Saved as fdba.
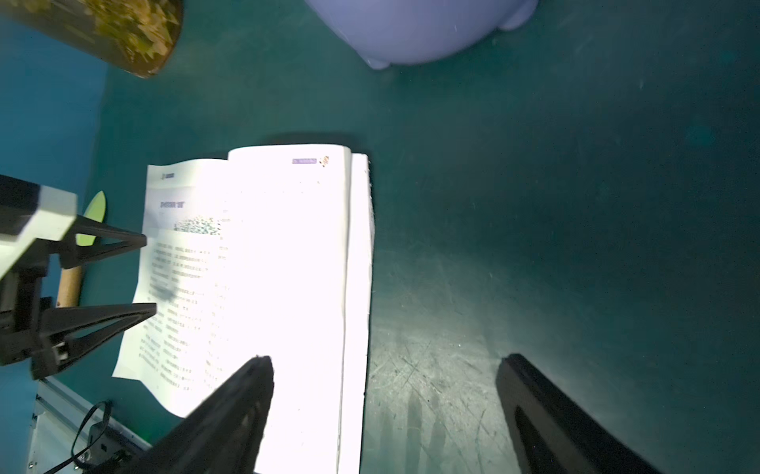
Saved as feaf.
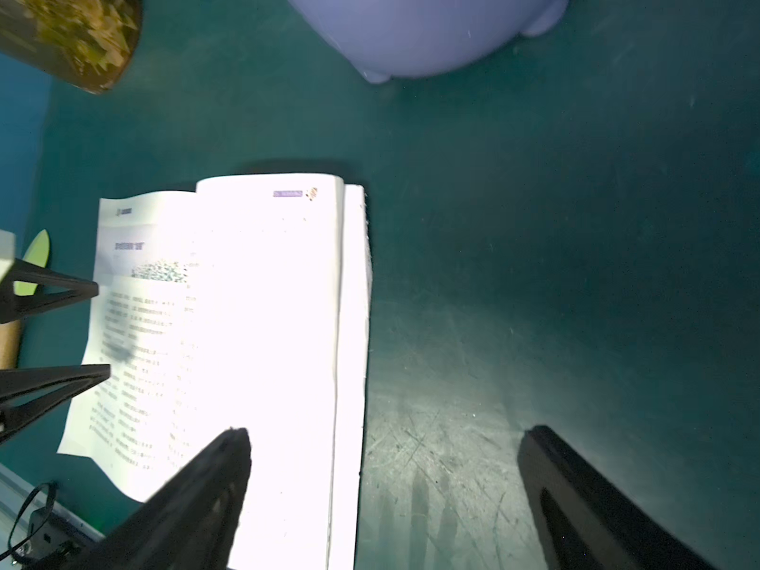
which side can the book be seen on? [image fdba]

left

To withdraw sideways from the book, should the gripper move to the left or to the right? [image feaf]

right

